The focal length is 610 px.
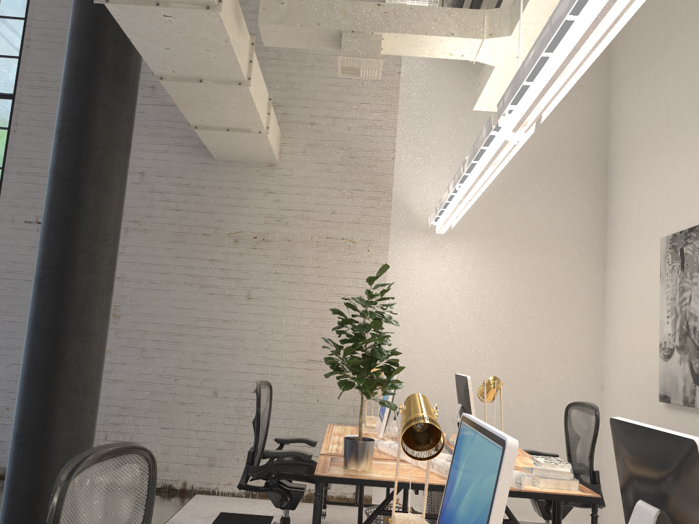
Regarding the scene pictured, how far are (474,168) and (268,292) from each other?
8.21ft

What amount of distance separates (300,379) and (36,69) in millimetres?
3860

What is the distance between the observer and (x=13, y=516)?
389 centimetres

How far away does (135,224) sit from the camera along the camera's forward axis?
5572 mm

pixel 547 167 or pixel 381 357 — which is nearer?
pixel 381 357

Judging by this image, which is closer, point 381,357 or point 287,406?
point 381,357

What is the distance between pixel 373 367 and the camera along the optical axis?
3.24 m

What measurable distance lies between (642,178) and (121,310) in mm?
4610

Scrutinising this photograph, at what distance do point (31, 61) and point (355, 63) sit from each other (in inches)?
156

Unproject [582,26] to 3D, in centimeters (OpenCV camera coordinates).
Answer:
(74, -78, 193)

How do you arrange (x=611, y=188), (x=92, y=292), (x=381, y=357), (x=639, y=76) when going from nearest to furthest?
(x=381, y=357) → (x=92, y=292) → (x=639, y=76) → (x=611, y=188)

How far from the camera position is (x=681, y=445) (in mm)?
1474

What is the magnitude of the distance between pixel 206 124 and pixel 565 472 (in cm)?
351

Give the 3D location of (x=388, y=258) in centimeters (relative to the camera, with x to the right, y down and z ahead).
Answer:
(36, -11, 553)

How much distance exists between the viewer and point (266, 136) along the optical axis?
490 centimetres

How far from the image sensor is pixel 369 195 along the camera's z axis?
560cm

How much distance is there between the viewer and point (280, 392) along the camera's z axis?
538 centimetres

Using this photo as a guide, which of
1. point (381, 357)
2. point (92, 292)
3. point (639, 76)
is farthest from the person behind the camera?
point (639, 76)

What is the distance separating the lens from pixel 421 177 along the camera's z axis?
5.62m

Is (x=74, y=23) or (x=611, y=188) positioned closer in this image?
(x=74, y=23)

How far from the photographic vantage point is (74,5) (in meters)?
4.39

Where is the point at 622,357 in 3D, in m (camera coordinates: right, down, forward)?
(2.27, 0.71, 5.02)

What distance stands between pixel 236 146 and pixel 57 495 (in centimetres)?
433
